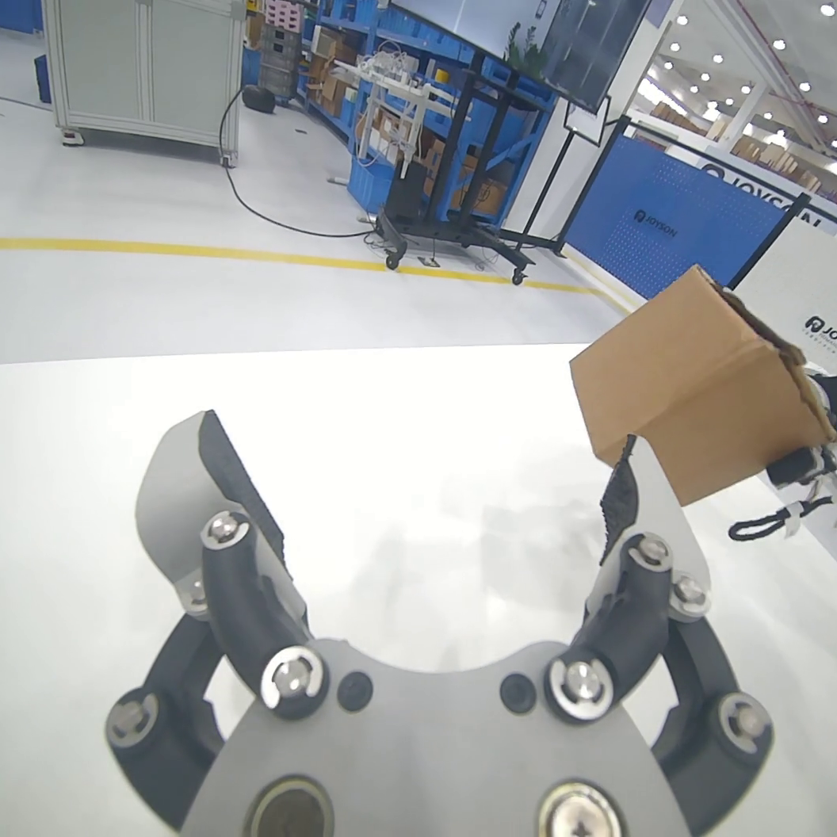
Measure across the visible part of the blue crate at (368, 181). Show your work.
Physical size: about 36.4 cm
Edge pixels: (365, 210), (374, 160)
Size in the image = sqrt((374 - 365)^2 + (210 - 160)^2) = 51 px
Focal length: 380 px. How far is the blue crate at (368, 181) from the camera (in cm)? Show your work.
Depth = focal length * physical size / size in the image = 380 * 36.4 / 51 = 271.2 cm
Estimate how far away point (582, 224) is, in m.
3.425
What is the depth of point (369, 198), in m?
2.563
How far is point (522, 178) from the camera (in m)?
2.915
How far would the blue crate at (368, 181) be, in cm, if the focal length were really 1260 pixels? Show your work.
Depth = focal length * physical size / size in the image = 1260 * 36.4 / 51 = 899.3 cm
